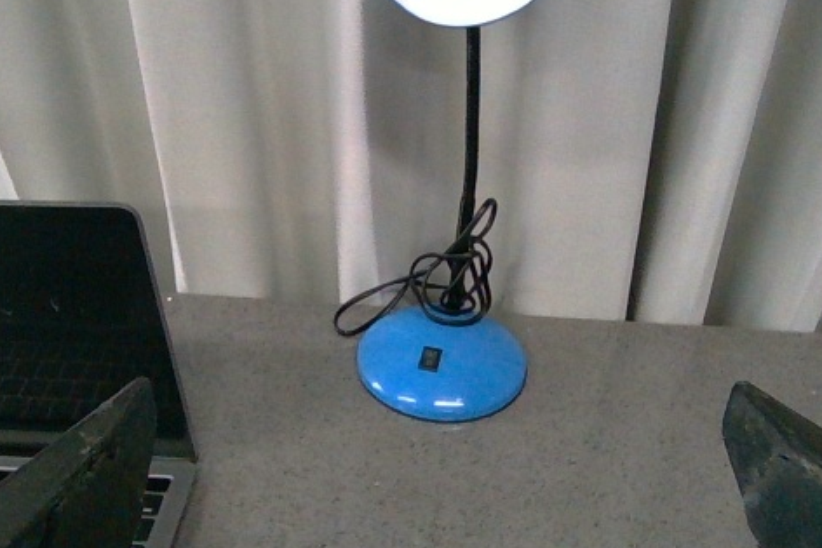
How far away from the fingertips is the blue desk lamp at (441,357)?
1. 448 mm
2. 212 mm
1.
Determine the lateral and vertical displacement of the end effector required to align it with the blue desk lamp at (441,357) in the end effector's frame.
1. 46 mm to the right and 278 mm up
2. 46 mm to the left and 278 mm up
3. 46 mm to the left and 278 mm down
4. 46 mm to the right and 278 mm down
4.
